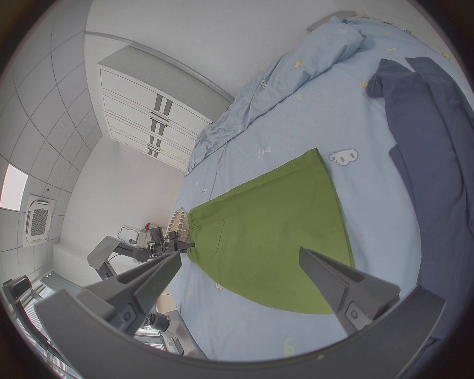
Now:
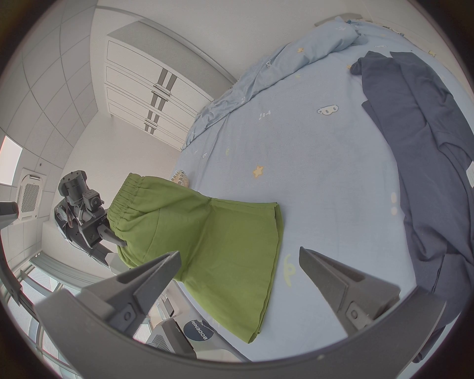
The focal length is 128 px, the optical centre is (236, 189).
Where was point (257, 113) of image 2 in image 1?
[255, 149]
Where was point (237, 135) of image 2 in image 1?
[236, 176]
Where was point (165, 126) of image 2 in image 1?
[168, 150]
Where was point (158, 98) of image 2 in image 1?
[157, 123]
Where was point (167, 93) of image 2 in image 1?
[165, 118]
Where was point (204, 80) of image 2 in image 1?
[201, 102]
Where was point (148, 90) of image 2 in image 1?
[146, 116]
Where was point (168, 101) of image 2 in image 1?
[168, 126]
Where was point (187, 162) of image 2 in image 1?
[189, 194]
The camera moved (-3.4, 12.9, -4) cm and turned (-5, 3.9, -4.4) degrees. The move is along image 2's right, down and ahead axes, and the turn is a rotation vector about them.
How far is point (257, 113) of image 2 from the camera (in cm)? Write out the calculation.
Same point in image 1: (255, 149)
Lens distortion: too large to triangulate
Depth: about 45.8 cm
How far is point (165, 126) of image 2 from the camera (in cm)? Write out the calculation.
Same point in image 1: (168, 150)
Lens distortion: too large to triangulate
Depth: about 178.0 cm
